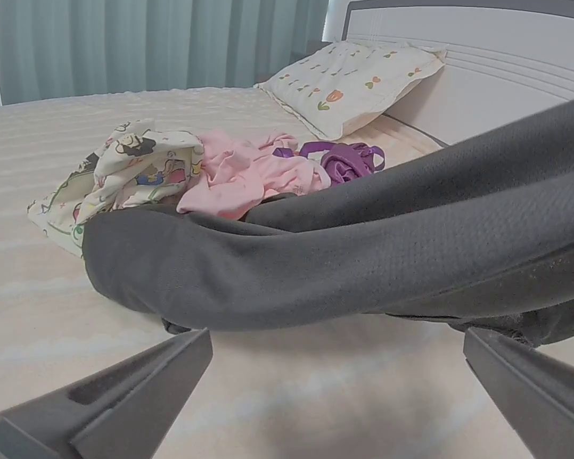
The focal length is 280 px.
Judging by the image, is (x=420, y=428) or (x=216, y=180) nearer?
(x=420, y=428)

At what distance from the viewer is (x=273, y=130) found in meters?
0.674

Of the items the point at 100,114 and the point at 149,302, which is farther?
the point at 100,114

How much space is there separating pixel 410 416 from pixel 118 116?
892 millimetres

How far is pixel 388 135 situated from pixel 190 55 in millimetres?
1133

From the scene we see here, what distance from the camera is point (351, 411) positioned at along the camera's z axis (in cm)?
18.1

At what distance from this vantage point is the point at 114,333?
0.217 m

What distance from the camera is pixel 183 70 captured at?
127.0 cm

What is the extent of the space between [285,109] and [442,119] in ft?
1.651

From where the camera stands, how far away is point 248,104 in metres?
0.884

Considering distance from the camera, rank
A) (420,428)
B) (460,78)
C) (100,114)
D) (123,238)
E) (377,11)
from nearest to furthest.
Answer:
(420,428) → (123,238) → (460,78) → (100,114) → (377,11)

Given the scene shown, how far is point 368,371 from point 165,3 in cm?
159.4

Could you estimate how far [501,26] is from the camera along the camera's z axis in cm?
41.3

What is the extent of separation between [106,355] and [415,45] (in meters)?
0.975

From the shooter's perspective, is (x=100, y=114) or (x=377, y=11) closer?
(x=100, y=114)

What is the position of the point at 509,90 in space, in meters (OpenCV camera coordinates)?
(0.495, -0.308, 0.446)

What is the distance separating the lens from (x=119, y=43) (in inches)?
42.86

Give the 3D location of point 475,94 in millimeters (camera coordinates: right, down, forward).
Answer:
(463, -334, 535)

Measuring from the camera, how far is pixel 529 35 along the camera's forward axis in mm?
361

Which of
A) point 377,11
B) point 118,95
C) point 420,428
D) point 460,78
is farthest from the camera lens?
point 118,95

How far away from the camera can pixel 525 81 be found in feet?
1.323

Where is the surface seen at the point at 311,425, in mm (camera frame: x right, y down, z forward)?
(13, 137, 173)

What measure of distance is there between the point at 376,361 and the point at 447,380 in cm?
6.4
